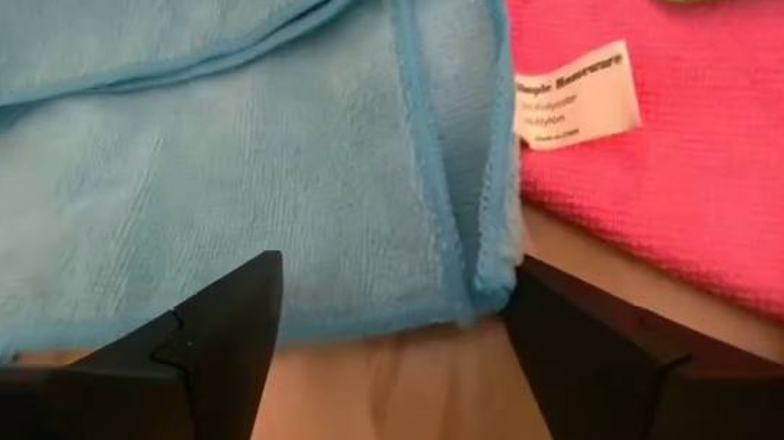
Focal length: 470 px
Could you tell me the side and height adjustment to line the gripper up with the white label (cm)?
4.1 right, 3.8 up

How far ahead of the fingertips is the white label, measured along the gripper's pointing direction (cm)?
1.4

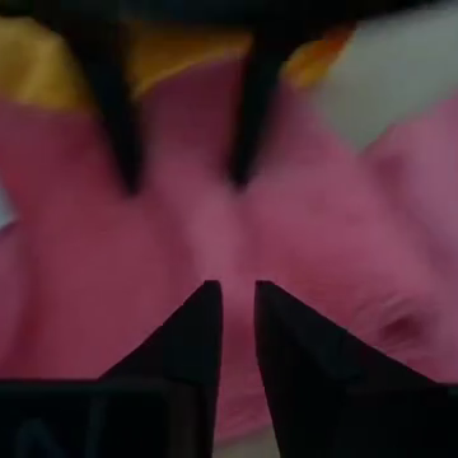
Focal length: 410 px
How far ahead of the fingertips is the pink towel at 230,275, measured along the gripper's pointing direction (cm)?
3.5

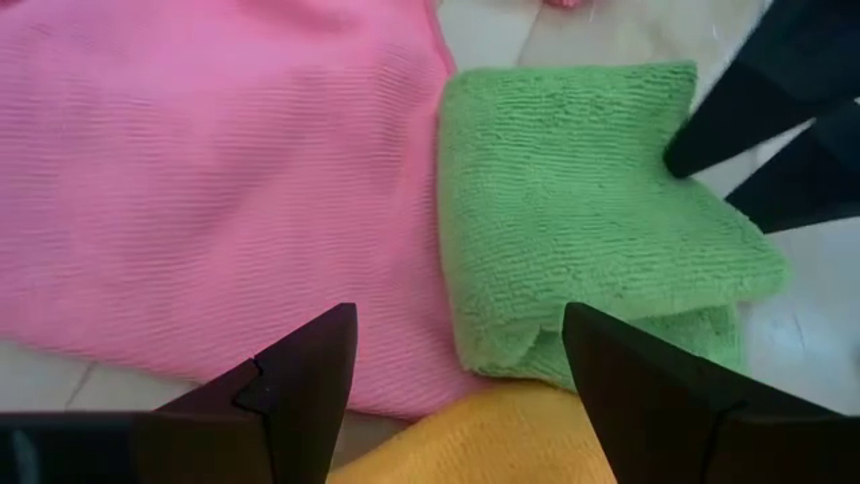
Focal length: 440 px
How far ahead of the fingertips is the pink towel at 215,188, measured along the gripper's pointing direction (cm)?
3.9

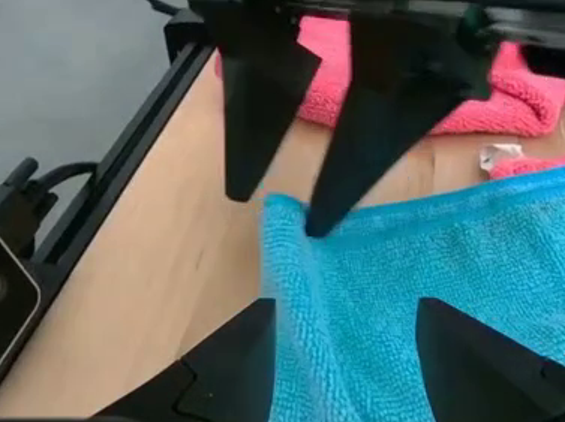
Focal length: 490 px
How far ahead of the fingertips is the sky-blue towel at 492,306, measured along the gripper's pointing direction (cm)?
7.0

